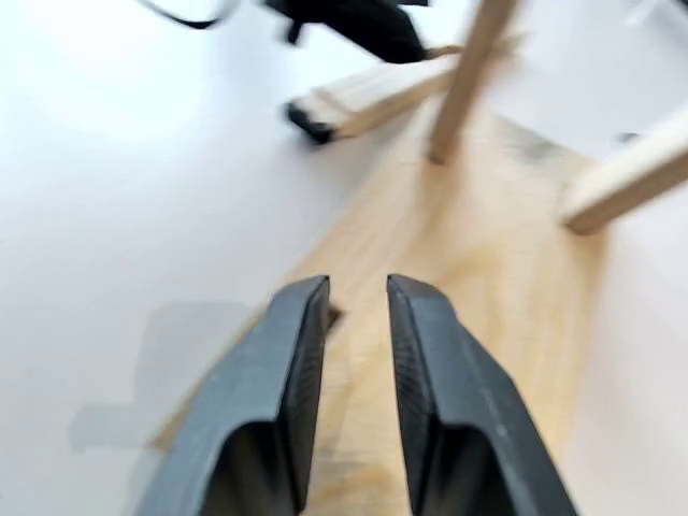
camera to point [356, 128] longer than camera to point [469, 43]?

Yes

Could you estimate how far point [309, 459] is from the camera? Roughly is fine.

Point [309, 459] sits about 0.07 m away.

Length of the straight line joining point [561, 232] and point [469, 43]? Roughly is fine.

Roughly 0.11 m in a straight line.

How far is point [358, 138] from where the picture was taken? Roughly is fine.

Looks like 0.21 m.

Out of point [538, 329] and point [561, 232], which is closer in?

Point [538, 329] is nearer.

